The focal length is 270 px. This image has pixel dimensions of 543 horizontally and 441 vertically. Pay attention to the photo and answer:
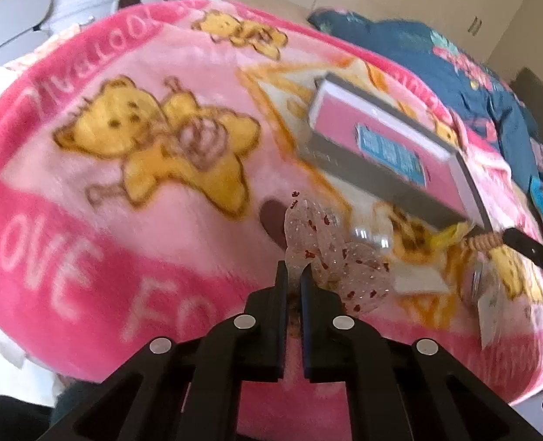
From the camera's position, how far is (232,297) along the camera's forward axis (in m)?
0.17

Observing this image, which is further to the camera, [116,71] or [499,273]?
[499,273]

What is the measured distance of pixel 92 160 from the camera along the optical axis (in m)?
0.19

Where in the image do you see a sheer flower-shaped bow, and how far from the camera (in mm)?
(328, 259), 131 mm

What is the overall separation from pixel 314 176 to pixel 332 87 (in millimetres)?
235

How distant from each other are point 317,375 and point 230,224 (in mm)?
149

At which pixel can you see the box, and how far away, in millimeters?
(380,185), 280 millimeters

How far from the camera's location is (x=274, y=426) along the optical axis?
0.438 feet

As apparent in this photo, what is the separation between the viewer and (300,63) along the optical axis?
18.85 inches

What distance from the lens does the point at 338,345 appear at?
70mm

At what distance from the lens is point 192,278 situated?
169 mm

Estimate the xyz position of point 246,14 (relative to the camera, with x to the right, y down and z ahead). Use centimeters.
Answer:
(-7.4, -51.4, 53.0)

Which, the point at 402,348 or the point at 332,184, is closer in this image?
the point at 402,348

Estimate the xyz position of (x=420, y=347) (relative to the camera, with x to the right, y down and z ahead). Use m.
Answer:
(0.041, 0.037, 0.061)

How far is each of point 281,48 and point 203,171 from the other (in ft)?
1.45

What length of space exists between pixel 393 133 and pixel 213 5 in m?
0.49

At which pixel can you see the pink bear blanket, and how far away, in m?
[118, 233], 0.173 m

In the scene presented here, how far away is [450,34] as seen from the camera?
5.871ft

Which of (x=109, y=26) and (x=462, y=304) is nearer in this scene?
(x=462, y=304)

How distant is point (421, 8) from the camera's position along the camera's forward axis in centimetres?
169.5
